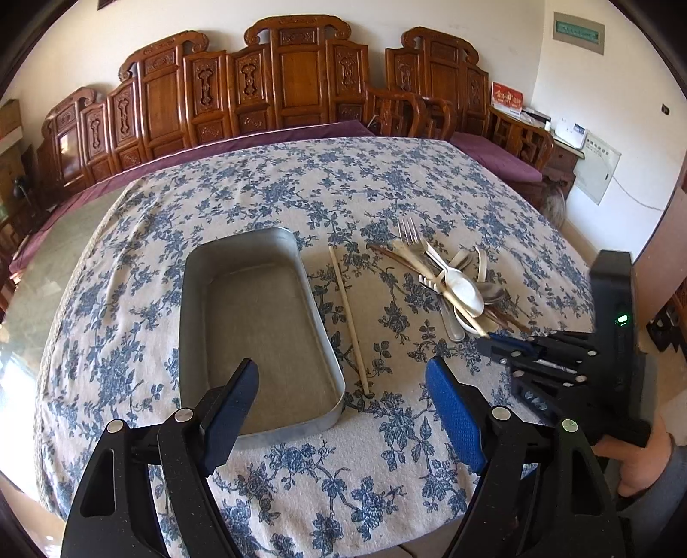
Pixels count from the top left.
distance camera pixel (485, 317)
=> approximately 25 centimetres
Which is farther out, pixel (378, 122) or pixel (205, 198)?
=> pixel (378, 122)
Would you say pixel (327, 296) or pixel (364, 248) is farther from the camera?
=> pixel (364, 248)
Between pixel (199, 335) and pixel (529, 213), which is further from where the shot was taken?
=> pixel (529, 213)
